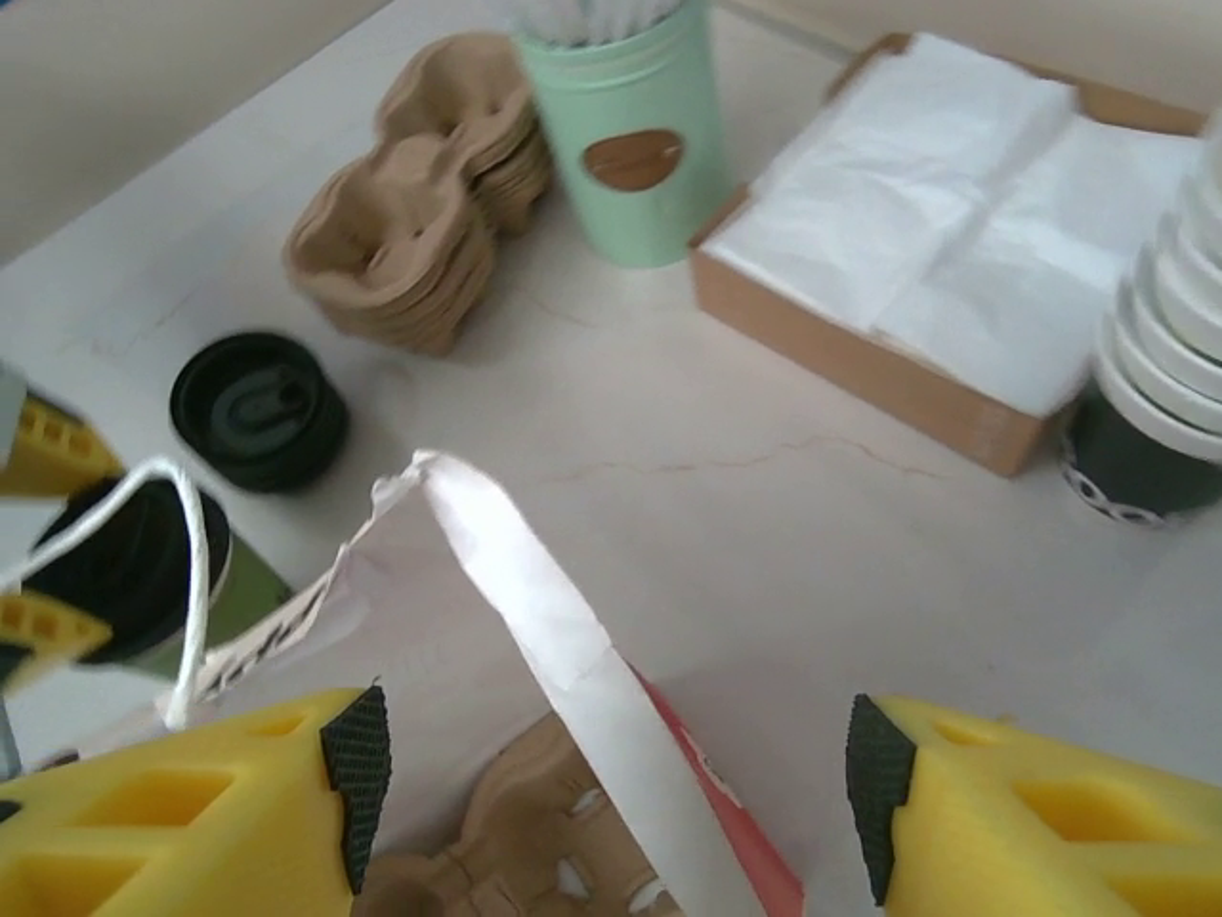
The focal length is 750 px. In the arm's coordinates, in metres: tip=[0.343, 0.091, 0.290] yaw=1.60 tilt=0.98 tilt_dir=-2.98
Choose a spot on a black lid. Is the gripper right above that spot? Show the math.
Black lid: pixel (256, 405)
Going straight down, the gripper lands at: (648, 752)
Offset right in the image ≈ -0.270 m
Offset up in the image ≈ 0.229 m
Image right, in the arm's axes = (cos(yaw), sin(yaw)) = (cos(1.60), sin(1.60)) = (-0.029, 1.000)
Image up, in the arm's axes = (-sin(yaw), cos(yaw)) = (-1.000, -0.029)
Move = offset right · image right + offset up · image up = -0.270 · (-0.029, 1.000) + 0.229 · (-1.000, -0.029) = (-0.221, -0.277) m
New position = tip + move = (0.343, 0.091) + (-0.221, -0.277) = (0.122, -0.186) m
Distance to move = √((-0.221)² + (-0.277)²) = 0.354 m
Lined up (within 0.02 m)? 0.354 ≥ 0.02, so no
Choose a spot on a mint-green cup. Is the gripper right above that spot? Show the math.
Mint-green cup: pixel (631, 109)
Going straight down, the gripper lands at: (648, 752)
Offset right in the image ≈ -0.024 m
Offset up in the image ≈ 0.334 m
Image right, in the arm's axes = (cos(yaw), sin(yaw)) = (cos(1.60), sin(1.60)) = (-0.029, 1.000)
Image up, in the arm's axes = (-sin(yaw), cos(yaw)) = (-1.000, -0.029)
Move = offset right · image right + offset up · image up = -0.024 · (-0.029, 1.000) + 0.334 · (-1.000, -0.029) = (-0.333, -0.034) m
New position = tip + move = (0.343, 0.091) + (-0.333, -0.034) = (0.010, 0.057) m
Distance to move = √((-0.333)² + (-0.034)²) = 0.335 m
Lined up (within 0.02 m)? 0.335 ≥ 0.02, so no
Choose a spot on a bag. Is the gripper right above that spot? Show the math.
Bag: pixel (337, 644)
Going straight down, the gripper lands at: (648, 752)
Offset right in the image ≈ -0.072 m
Offset up in the image ≈ 0.026 m
Image right, in the arm's axes = (cos(yaw), sin(yaw)) = (cos(1.60), sin(1.60)) = (-0.029, 1.000)
Image up, in the arm's axes = (-sin(yaw), cos(yaw)) = (-1.000, -0.029)
Move = offset right · image right + offset up · image up = -0.072 · (-0.029, 1.000) + 0.026 · (-1.000, -0.029) = (-0.024, -0.073) m
New position = tip + move = (0.343, 0.091) + (-0.024, -0.073) = (0.319, 0.018) m
Distance to move = √((-0.024)² + (-0.073)²) = 0.077 m
Lined up (within 0.02 m)? 0.077 ≥ 0.02, so no
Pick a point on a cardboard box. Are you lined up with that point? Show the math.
Cardboard box: pixel (995, 434)
Going straight down, the gripper lands at: (648, 752)
Offset right in the image ≈ 0.136 m
Offset up in the image ≈ 0.166 m
Image right, in the arm's axes = (cos(yaw), sin(yaw)) = (cos(1.60), sin(1.60)) = (-0.029, 1.000)
Image up, in the arm's axes = (-sin(yaw), cos(yaw)) = (-1.000, -0.029)
Move = offset right · image right + offset up · image up = 0.136 · (-0.029, 1.000) + 0.166 · (-1.000, -0.029) = (-0.170, 0.131) m
New position = tip + move = (0.343, 0.091) + (-0.170, 0.131) = (0.173, 0.222) m
Distance to move = √((-0.170)² + 0.131²) = 0.215 m
Lined up (within 0.02 m)? 0.215 ≥ 0.02, so no
